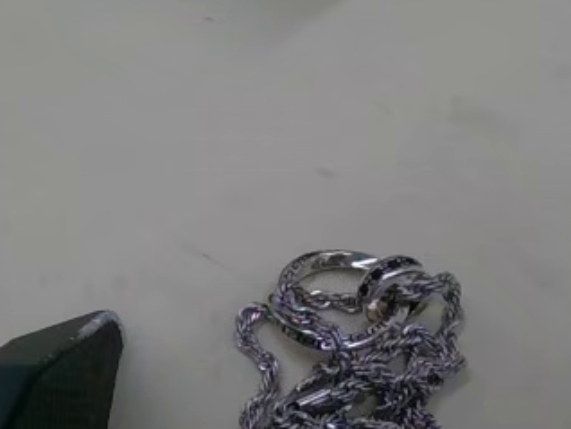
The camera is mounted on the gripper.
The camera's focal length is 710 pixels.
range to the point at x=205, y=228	11.0 cm.
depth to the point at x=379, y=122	12.6 cm.
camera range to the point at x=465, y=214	11.3 cm.
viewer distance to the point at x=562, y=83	13.4 cm.
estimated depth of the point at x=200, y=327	9.9 cm.
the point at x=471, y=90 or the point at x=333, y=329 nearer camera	The point at x=333, y=329.
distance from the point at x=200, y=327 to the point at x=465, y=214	4.6 cm.
